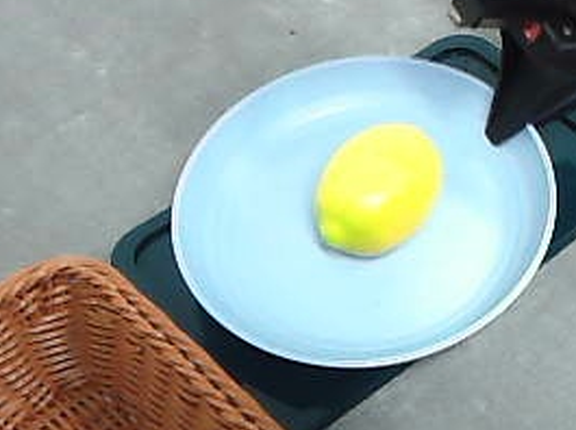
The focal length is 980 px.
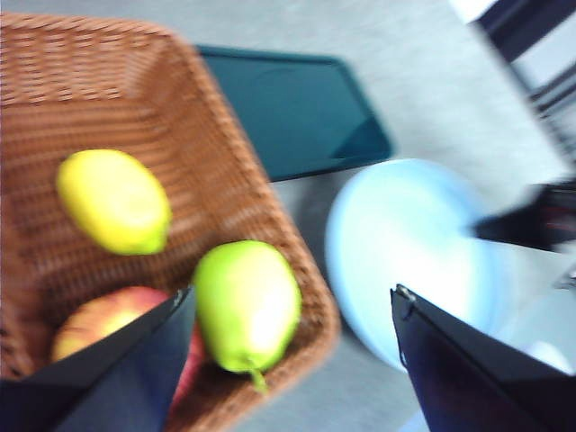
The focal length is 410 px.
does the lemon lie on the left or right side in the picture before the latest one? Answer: right
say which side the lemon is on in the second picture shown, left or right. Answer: left
